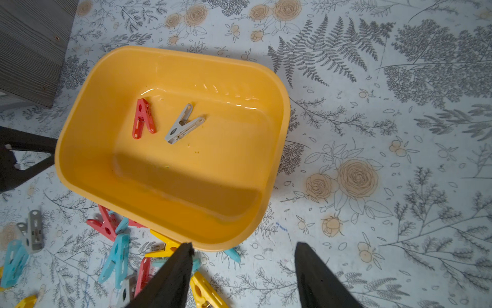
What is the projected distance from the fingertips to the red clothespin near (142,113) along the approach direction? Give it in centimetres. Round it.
Approximately 18 centimetres
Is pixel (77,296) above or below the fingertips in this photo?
Below
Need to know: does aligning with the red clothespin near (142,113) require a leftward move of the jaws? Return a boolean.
True
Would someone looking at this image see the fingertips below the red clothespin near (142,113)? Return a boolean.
True
